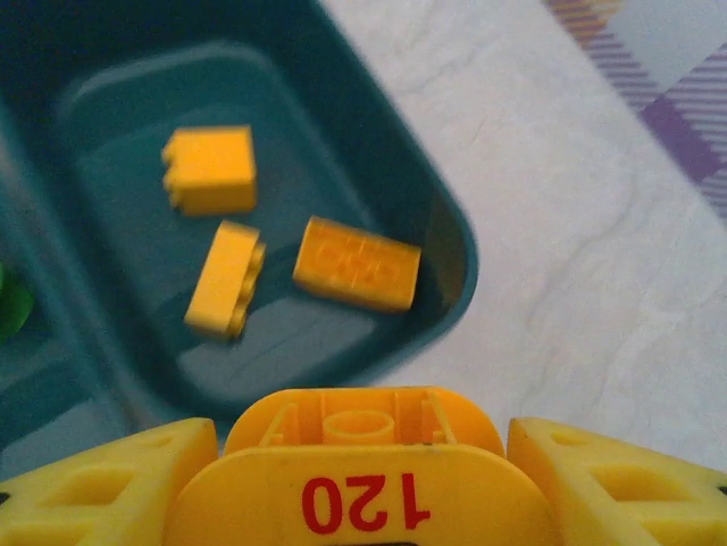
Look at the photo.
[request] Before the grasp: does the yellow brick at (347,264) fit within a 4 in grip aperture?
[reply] yes
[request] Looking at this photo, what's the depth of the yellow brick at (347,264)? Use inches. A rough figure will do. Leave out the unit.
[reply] 9
